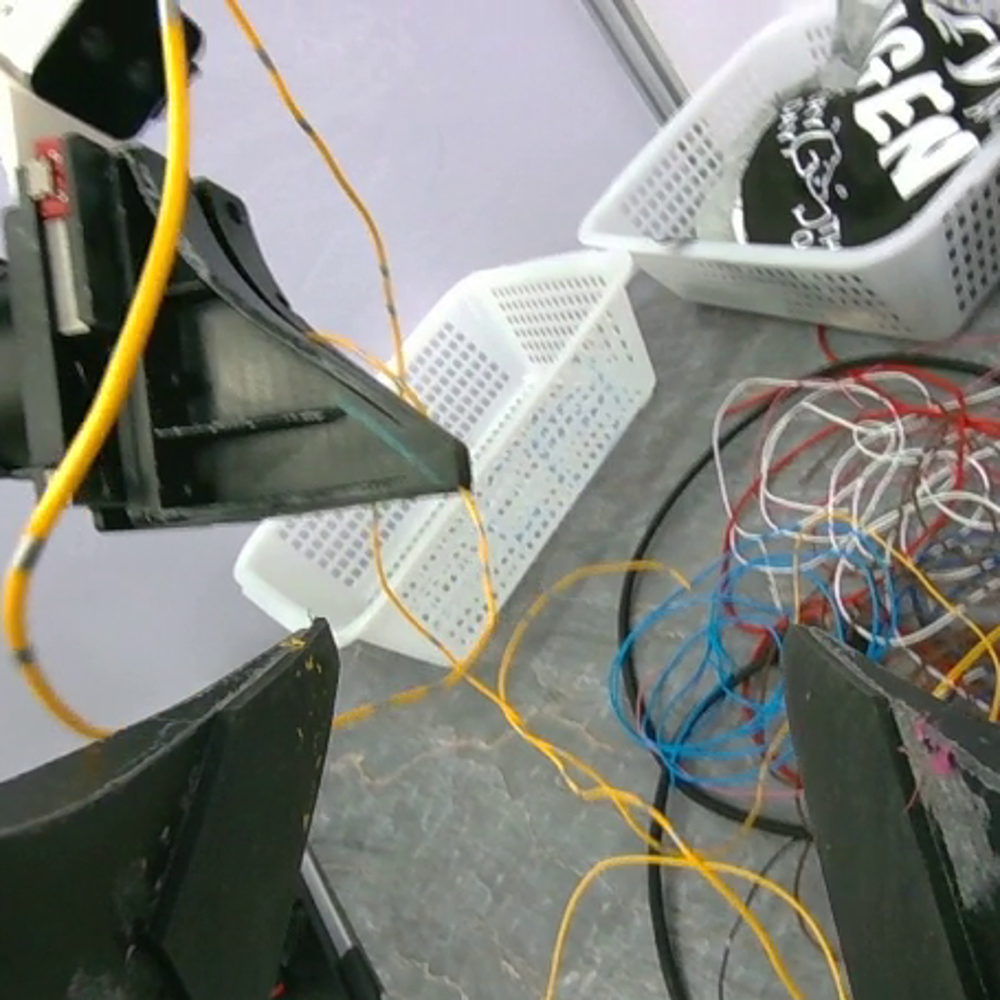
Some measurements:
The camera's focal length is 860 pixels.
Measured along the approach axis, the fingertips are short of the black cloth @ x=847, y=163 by 15.4 inches.
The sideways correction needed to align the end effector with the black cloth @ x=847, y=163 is 6.3 inches right.
